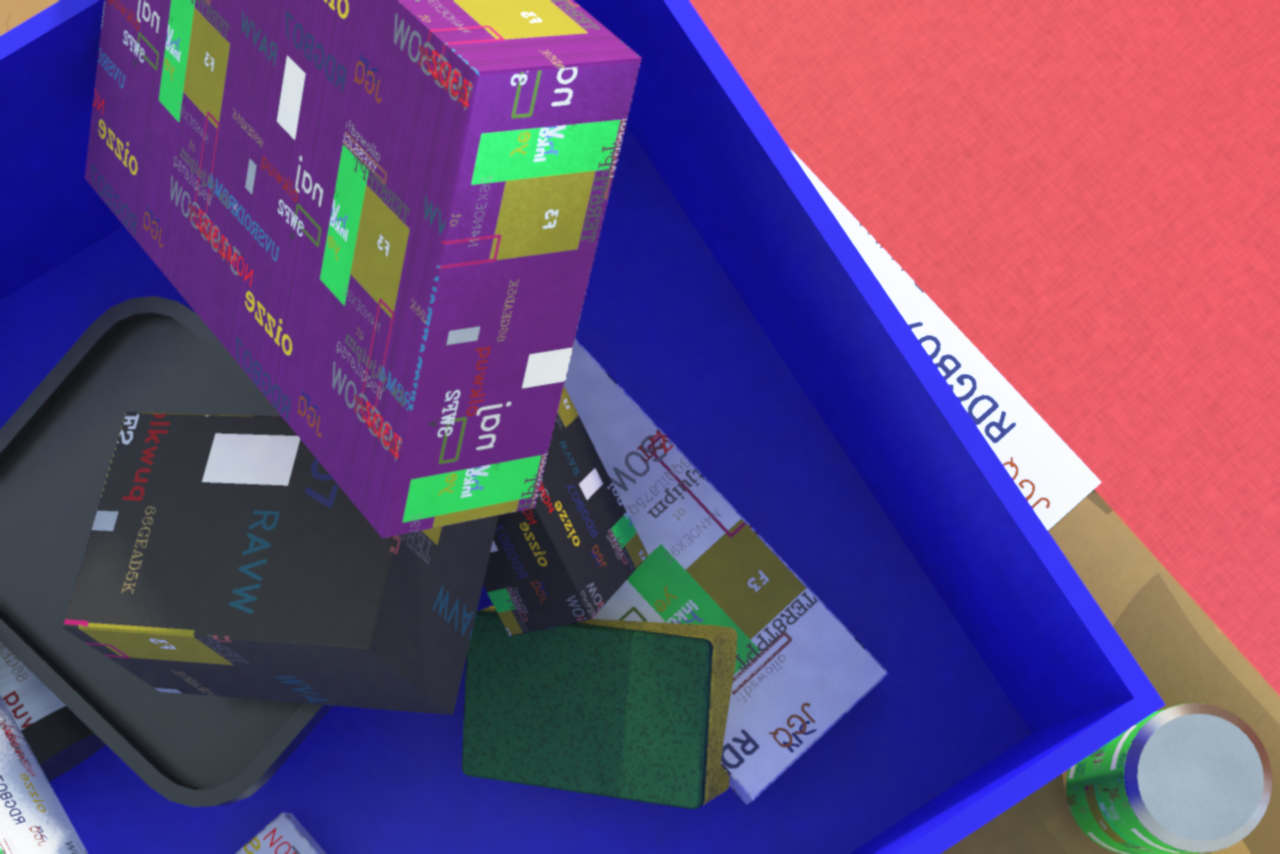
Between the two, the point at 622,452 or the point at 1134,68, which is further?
the point at 1134,68

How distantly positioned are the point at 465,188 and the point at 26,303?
1.391 feet

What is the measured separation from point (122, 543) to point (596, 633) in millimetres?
185

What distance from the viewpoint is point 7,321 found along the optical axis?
1.059 m

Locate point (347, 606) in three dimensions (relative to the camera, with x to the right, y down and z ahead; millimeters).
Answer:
(-97, 59, 830)

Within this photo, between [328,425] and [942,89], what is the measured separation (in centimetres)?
120.8

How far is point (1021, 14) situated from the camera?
1.917m

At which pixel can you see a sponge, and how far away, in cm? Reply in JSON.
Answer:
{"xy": [601, 708], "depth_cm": 95.5}

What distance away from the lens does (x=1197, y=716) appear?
89.9 centimetres

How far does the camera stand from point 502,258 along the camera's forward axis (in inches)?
28.17

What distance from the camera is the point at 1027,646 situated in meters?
0.929

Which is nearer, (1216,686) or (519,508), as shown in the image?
(519,508)

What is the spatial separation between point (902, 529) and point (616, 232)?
175mm

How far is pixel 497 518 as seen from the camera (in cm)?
90.4

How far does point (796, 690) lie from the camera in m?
0.966

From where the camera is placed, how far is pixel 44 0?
3.565 ft

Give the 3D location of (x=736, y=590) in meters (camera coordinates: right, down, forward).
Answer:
(0.037, 0.063, 0.972)

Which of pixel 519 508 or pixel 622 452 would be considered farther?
pixel 622 452
